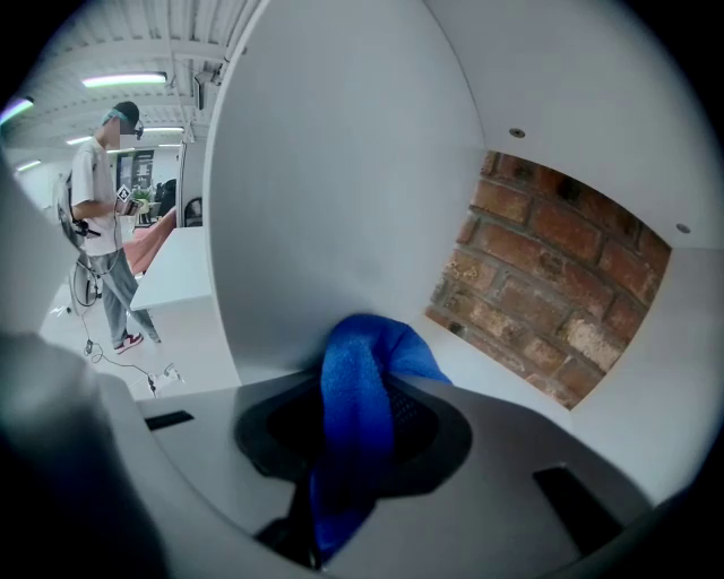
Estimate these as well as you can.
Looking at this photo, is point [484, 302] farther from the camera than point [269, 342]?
yes
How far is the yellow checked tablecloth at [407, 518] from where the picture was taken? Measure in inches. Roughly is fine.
I'd need a view that shows the yellow checked tablecloth, and this one doesn't.
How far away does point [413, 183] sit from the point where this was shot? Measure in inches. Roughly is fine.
4 inches
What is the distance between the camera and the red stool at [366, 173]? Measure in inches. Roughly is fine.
I can't find the red stool in this picture.
